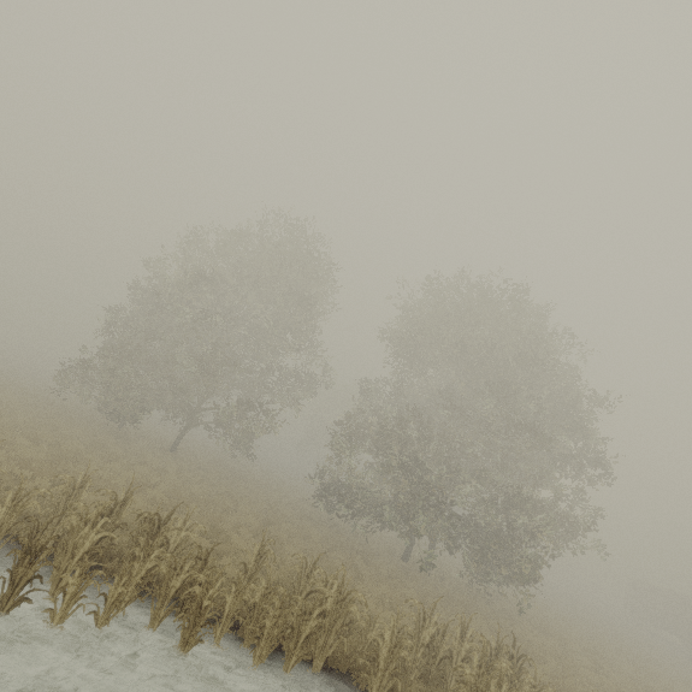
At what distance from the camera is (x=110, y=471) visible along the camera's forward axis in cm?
1581

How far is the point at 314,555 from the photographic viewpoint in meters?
15.6

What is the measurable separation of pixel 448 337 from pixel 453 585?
13934 millimetres

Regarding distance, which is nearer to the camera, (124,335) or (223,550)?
(223,550)

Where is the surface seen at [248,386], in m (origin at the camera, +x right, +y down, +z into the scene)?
(-6.88, 2.89, 27.06)

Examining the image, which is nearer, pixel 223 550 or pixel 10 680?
pixel 10 680

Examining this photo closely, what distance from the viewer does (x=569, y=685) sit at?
1275cm

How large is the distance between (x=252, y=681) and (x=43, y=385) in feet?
114

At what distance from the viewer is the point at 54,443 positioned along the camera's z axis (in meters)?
15.9

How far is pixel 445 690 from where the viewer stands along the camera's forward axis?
945cm

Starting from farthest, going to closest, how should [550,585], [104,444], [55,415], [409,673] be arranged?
[550,585]
[55,415]
[104,444]
[409,673]

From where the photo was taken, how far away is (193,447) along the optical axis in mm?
34093

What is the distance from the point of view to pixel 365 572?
16745 mm

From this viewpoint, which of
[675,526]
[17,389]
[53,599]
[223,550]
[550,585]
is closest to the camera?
[53,599]

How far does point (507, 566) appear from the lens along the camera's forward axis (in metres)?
17.9

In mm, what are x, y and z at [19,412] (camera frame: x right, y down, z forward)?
(-15688, 3186, 18325)

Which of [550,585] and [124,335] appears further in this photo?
[550,585]

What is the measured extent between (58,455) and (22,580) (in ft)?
29.3
